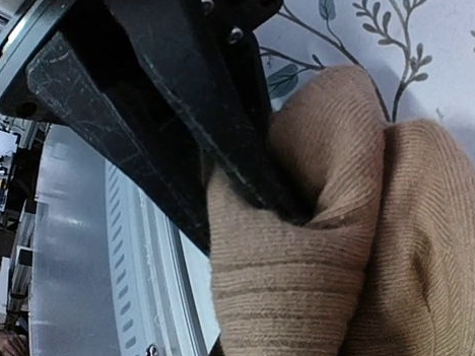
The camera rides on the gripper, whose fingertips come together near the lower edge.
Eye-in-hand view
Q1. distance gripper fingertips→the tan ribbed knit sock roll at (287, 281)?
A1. approximately 1.6in

